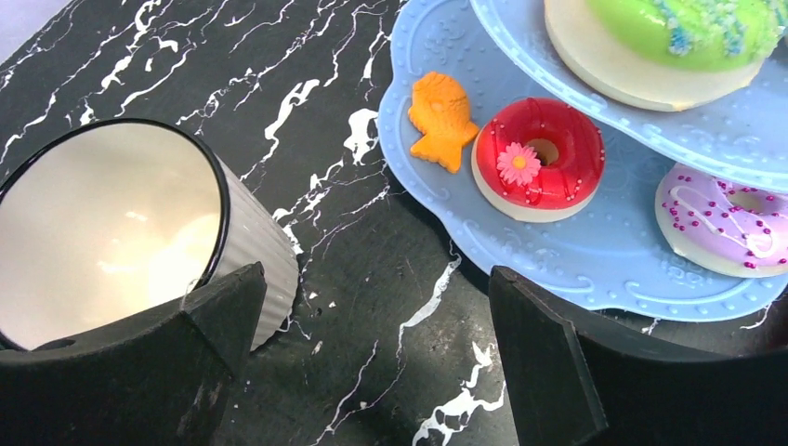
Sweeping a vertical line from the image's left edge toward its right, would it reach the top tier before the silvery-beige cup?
no
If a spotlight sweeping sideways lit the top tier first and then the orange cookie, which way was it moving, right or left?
left
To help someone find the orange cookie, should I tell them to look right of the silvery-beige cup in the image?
yes
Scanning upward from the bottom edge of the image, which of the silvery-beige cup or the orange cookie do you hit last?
the orange cookie
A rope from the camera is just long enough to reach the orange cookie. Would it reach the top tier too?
yes
